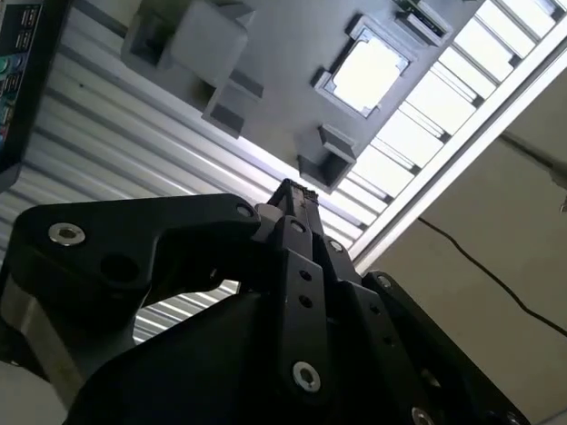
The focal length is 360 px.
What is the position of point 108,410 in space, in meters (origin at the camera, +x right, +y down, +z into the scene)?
(-0.025, 0.028, 0.050)

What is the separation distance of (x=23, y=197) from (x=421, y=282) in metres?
1.453

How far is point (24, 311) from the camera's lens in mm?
71

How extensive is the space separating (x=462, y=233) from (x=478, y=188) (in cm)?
19.5

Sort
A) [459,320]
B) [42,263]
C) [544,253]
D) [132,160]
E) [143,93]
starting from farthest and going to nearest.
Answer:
[459,320] → [544,253] → [132,160] → [143,93] → [42,263]

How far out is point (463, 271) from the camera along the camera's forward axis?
1.465 m

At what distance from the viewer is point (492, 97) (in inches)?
12.46

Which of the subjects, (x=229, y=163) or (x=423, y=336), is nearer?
(x=423, y=336)

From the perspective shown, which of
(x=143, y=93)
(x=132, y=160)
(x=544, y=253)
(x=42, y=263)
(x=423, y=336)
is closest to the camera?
(x=42, y=263)

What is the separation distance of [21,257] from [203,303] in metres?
0.388

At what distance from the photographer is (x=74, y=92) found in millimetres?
306

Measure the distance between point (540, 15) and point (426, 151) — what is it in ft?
0.433

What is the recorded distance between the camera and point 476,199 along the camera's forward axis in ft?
4.236

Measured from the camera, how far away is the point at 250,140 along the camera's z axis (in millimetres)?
328

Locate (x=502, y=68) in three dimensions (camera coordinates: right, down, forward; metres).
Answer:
(0.186, -0.123, 0.304)

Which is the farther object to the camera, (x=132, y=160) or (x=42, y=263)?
(x=132, y=160)

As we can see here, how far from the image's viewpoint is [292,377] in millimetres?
61

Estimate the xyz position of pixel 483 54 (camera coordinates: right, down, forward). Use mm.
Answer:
(167, -132, 298)

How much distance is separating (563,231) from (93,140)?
1.626 meters

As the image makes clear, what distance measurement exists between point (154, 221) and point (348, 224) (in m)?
0.312

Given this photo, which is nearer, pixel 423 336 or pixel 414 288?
pixel 423 336

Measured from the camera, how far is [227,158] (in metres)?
0.341

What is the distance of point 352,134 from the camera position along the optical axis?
325 millimetres
